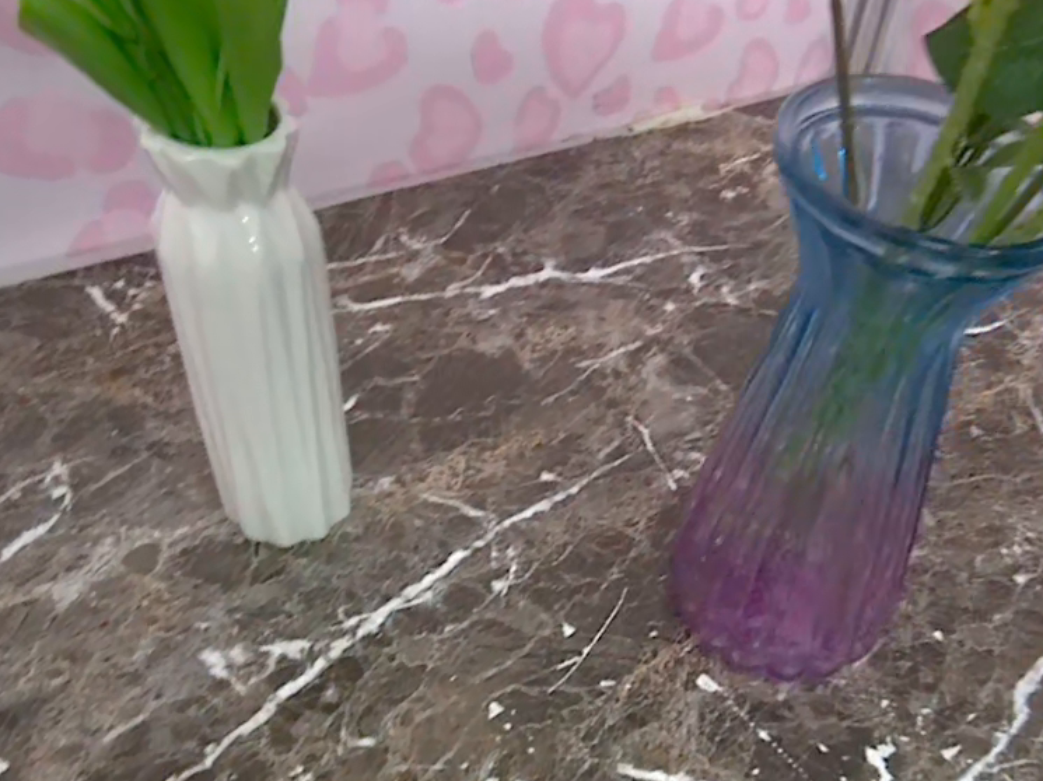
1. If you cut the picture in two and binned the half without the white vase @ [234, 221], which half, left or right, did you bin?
Right.
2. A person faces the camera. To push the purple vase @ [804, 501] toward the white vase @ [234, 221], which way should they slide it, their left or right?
Right.
